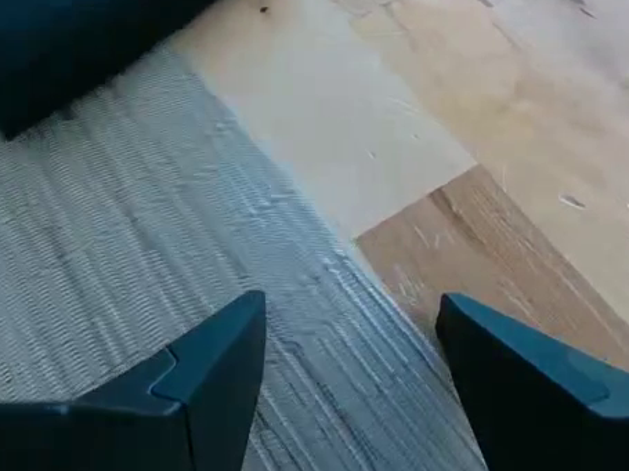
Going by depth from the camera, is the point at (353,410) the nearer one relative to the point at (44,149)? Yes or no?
yes
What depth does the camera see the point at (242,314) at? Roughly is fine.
88 mm
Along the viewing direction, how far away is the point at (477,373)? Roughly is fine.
87 mm
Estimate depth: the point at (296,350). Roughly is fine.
110 mm
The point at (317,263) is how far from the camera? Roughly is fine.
118 mm
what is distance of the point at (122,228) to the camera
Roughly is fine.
124 mm
